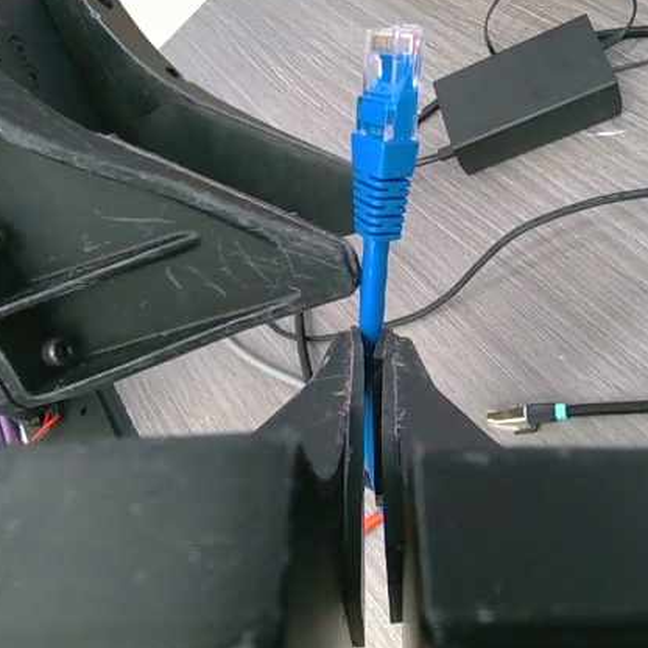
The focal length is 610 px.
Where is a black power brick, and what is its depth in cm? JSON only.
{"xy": [549, 88], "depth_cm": 36.5}
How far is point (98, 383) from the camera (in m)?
0.14
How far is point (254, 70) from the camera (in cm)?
53.8
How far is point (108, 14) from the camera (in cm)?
18.6
